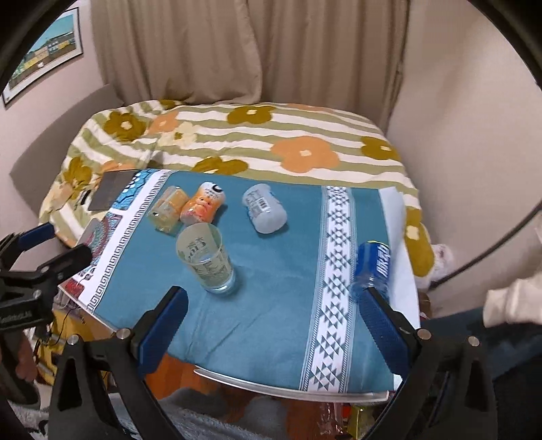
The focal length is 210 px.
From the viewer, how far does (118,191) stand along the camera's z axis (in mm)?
737

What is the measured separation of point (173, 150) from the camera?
90.0cm

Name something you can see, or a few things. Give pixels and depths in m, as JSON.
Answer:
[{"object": "laptop", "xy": [109, 190], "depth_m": 0.725}, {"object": "teal towel", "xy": [271, 304], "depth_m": 0.312}, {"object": "flowered quilt", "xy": [254, 141], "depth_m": 0.899}]

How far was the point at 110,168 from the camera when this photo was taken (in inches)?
32.79

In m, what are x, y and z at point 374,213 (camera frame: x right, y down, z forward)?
(0.225, -0.037, 0.421)

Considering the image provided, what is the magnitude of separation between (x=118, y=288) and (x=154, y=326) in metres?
0.356

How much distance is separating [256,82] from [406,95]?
0.941 metres

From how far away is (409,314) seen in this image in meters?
0.238

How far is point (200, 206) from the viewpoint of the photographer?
35.6 centimetres

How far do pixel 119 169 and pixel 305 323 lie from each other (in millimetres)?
1130

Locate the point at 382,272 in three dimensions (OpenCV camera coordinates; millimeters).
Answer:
(163, 63, 275)

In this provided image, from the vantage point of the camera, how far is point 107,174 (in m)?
0.782

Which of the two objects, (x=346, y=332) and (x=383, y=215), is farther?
(x=383, y=215)

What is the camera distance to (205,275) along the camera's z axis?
26.6 cm

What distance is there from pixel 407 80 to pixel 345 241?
1.257 m

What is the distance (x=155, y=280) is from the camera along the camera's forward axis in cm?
32.9

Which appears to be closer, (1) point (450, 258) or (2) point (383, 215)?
(2) point (383, 215)

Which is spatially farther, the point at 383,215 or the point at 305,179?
the point at 305,179
